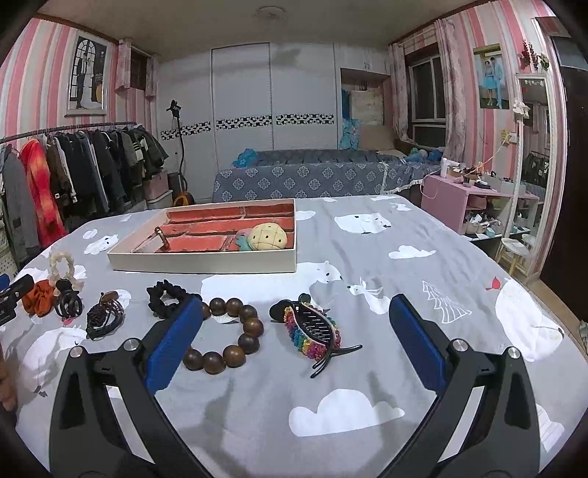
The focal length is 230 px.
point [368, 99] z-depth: 318 cm
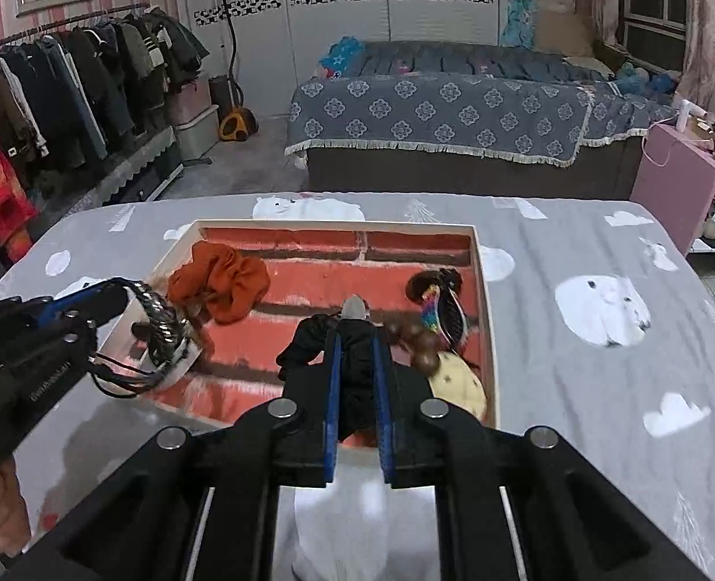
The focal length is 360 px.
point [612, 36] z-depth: 186 cm
